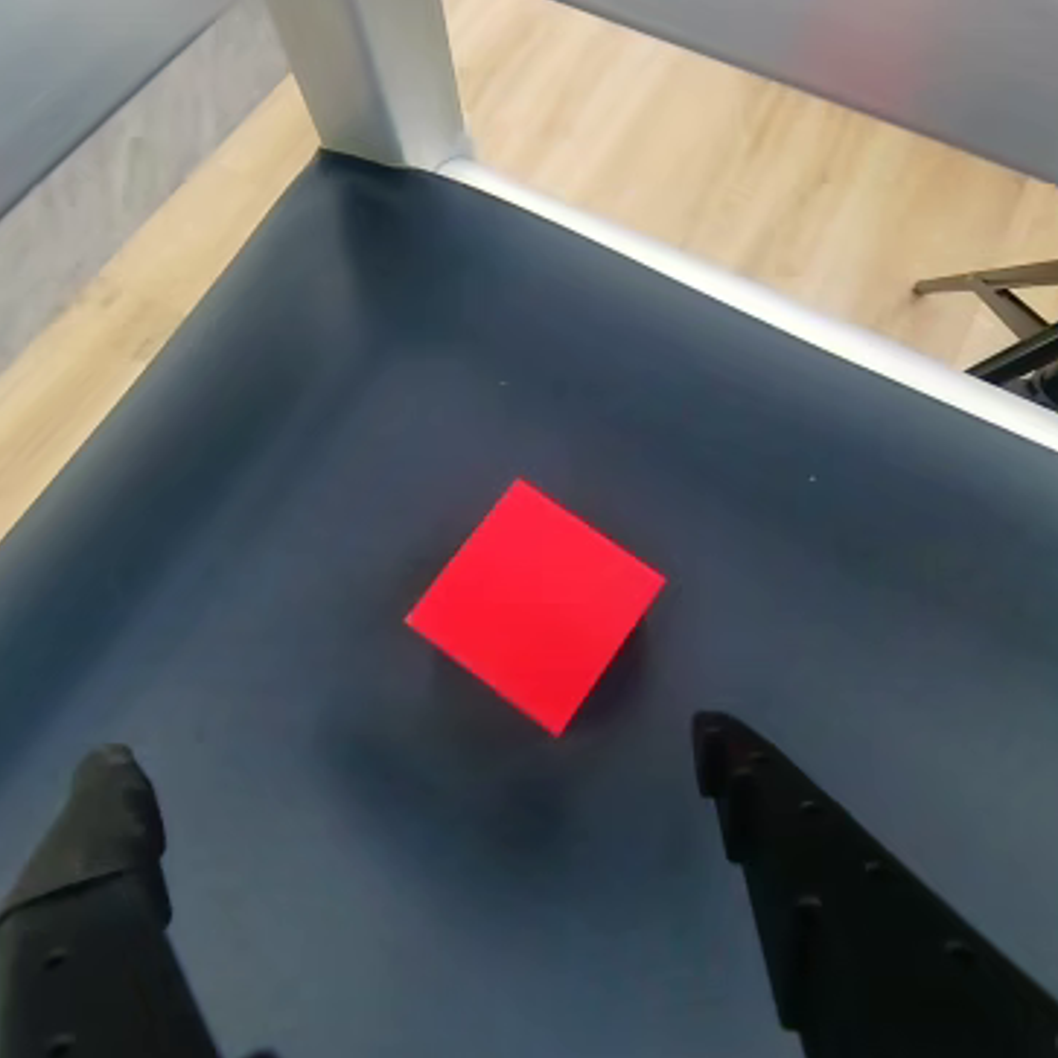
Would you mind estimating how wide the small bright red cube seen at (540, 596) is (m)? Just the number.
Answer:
0.029
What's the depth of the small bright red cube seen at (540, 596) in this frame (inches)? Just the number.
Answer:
4.4
